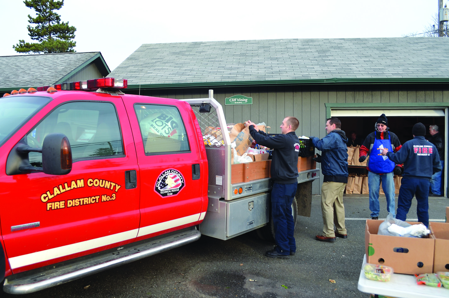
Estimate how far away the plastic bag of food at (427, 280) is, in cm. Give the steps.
Endpoints: (416, 278), (440, 280)
True size ≈ 15.5 cm
Apparent size = √((440 − 416)² + (280 − 278)²) = 24 px
Focal length ≈ 330 px
Depth = focal length × true size / apparent size = 330 × 15.5 / 24 = 213.1 cm
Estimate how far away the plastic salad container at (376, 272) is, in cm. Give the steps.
Endpoints: (363, 268), (393, 272)
True size ≈ 20.0 cm
Apparent size = √((393 − 363)² + (272 − 268)²) = 30 px
Depth = focal length × true size / apparent size = 330 × 20.0 / 30 = 220.0 cm
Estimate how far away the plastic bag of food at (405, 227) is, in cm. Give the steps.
Endpoints: (379, 226), (430, 231)
True size ≈ 38.1 cm
Apparent size = √((430 − 379)² + (231 − 226)²) = 51 px
Depth = focal length × true size / apparent size = 330 × 38.1 / 51 = 246.5 cm
